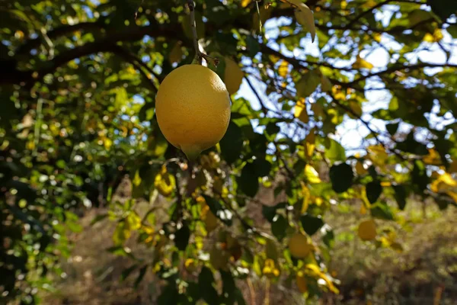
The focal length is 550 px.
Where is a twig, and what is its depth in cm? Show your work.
Position in the image: (367, 126)
Edges: (330, 94), (404, 159)
Apparent size = √((404 - 330)² + (159 - 94)²) = 98 px
Real size ≈ 16.7 cm
Distance from the camera = focal length × real size / apparent size = 550 × 16.7 / 98 = 93.7 cm
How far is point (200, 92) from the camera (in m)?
0.496
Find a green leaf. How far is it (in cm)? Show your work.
Position in the image: (231, 143)
Edges: (229, 163), (234, 123)
Apparent size = √((234 - 229)² + (163 - 123)²) = 40 px
Real size ≈ 5.6 cm
Distance from the camera = focal length × real size / apparent size = 550 × 5.6 / 40 = 77.0 cm
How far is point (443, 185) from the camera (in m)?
1.037
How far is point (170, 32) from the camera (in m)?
1.038
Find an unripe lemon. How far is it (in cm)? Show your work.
Position in the image: (193, 109)
Edges: (190, 65), (195, 158)
Apparent size = √((195 - 190)² + (158 - 65)²) = 93 px
Real size ≈ 8.4 cm
Distance from the camera = focal length × real size / apparent size = 550 × 8.4 / 93 = 49.7 cm
